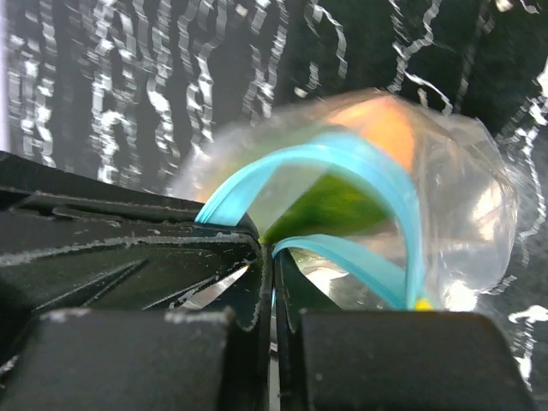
Query: Which sits further from the lens, the spot at (109,297) or the spot at (531,287)? Answer in JSON.
Result: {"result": "spot at (531,287)"}
Query: Which sits further from the lens, the spot at (433,100) or the spot at (294,134)? Answer in JSON.
Result: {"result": "spot at (294,134)"}
Query: Which sits further from the lens, the spot at (151,64) or the spot at (504,35)? Answer in JSON.
Result: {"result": "spot at (151,64)"}
Query: Does the spot at (245,143) fall at a range of less than 17 inches from the camera? Answer in JSON.
Result: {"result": true}
Query: Let me check the distance from the spot at (294,134) to the spot at (531,287). [inches] Answer in JSON.
Result: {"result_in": 7.6}
